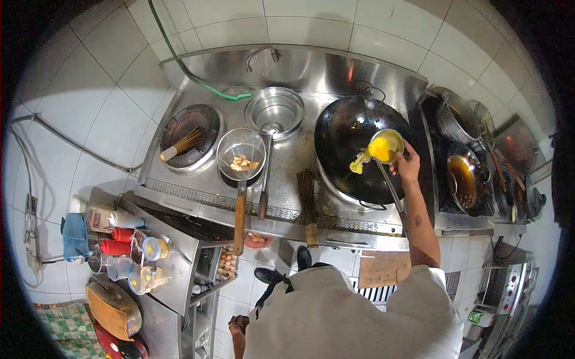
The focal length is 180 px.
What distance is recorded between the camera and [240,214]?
0.634 m

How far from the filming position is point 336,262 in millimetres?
1358

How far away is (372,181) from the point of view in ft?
2.369

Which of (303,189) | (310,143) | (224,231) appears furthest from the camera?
(224,231)

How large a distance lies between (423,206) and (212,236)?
1.048 m

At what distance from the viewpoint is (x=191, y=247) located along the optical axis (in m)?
0.645

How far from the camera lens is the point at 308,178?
771mm

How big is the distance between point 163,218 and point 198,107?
2.196 feet

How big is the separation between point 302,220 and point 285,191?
0.481 feet

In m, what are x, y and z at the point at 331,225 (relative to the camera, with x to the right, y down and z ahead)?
(0.190, 0.189, 0.741)

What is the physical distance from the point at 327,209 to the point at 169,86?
1284mm

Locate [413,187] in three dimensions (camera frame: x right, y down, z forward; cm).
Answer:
(33.6, 1.8, 40.0)

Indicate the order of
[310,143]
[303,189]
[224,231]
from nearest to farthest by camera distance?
[303,189] → [310,143] → [224,231]

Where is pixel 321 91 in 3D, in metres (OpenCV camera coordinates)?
(0.193, -0.499, 0.927)

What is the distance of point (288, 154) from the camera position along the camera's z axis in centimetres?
85.1

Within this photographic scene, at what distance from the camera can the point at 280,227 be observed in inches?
28.60

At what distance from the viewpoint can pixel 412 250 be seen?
36.5cm

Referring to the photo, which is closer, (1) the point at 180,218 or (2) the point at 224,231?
(1) the point at 180,218

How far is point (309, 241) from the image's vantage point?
643mm

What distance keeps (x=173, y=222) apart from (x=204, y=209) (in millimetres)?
337

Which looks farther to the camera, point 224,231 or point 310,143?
point 224,231

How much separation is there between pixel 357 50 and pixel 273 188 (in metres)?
0.799
